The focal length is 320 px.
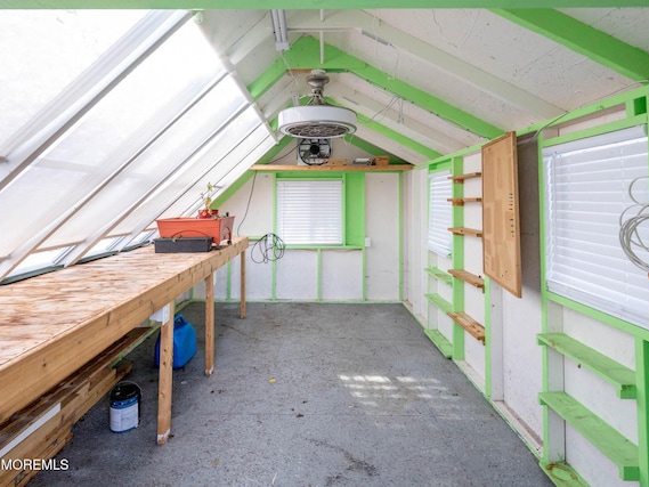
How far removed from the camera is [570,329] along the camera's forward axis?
175cm

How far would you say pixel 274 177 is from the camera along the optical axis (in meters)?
4.98

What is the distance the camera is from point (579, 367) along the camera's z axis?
1671mm

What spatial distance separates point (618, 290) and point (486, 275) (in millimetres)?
928

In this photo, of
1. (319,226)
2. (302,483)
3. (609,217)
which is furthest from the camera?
(319,226)

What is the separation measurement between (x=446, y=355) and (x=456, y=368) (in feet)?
0.66

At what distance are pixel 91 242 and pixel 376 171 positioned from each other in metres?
3.65

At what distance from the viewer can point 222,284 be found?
5.10 meters

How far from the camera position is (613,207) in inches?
54.6

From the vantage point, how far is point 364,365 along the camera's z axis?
299 cm

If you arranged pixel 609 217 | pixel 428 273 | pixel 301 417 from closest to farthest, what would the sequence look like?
pixel 609 217 → pixel 301 417 → pixel 428 273

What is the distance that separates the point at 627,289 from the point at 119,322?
2134 mm

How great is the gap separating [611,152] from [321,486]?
6.85ft

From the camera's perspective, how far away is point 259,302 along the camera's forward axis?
503 centimetres

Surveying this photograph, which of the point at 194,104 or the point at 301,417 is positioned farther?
the point at 301,417

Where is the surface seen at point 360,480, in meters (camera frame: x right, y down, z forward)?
(0.19, 1.26, 1.69)

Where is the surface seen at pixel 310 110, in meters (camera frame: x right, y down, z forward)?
(-0.08, -0.74, 1.76)

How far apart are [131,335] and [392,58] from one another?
279 centimetres

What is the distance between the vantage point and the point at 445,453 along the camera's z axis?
6.21 feet

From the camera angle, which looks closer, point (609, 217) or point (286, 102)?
point (609, 217)

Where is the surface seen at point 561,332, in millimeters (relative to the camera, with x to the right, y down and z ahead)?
(1328, 498, 1807)

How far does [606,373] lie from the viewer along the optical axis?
1.37 metres

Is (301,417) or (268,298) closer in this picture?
(301,417)
